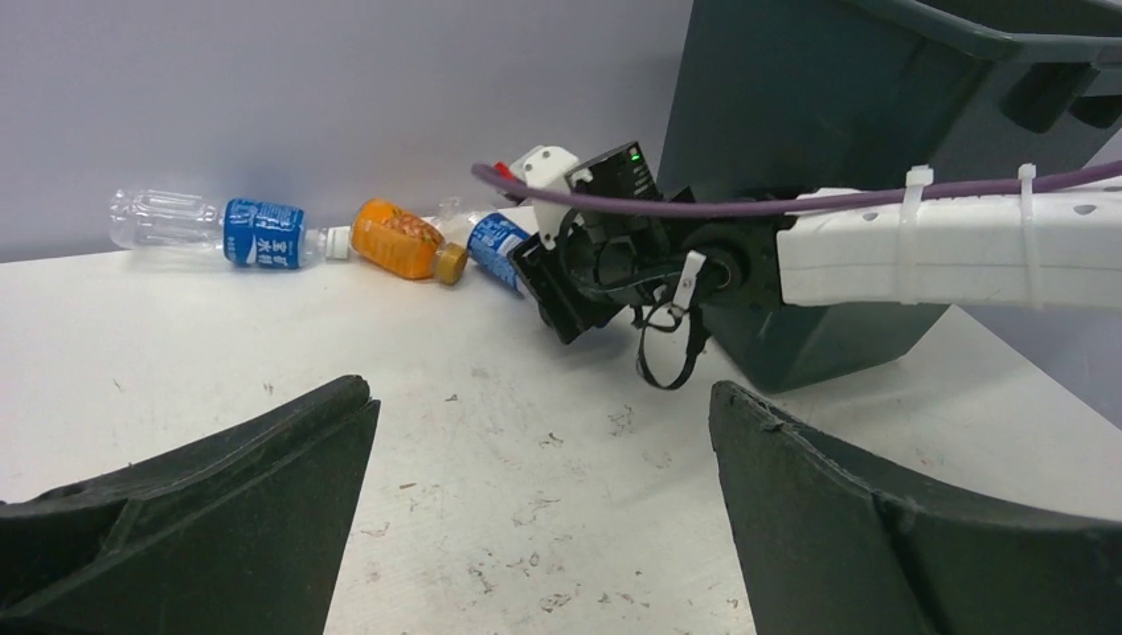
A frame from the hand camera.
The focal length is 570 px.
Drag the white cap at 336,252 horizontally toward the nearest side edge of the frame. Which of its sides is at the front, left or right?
left
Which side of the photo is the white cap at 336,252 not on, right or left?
right
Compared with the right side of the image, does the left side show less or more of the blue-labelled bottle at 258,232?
more
